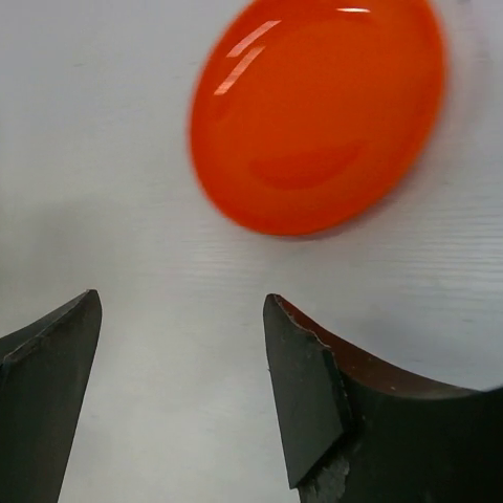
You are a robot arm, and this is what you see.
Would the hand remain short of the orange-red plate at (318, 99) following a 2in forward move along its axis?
Yes.
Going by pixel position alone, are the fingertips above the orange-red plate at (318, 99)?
No.
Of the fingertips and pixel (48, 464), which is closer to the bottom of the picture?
Pixel (48, 464).
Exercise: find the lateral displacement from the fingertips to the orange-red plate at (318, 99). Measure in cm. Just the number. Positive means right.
7.1
